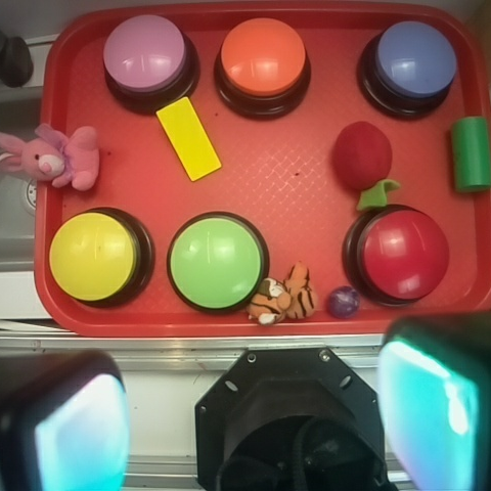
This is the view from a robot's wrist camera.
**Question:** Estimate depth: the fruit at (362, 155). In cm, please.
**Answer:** 26.2 centimetres.

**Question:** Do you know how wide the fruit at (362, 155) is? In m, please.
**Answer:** 0.049 metres.

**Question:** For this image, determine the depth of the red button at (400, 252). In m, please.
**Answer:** 0.265 metres.

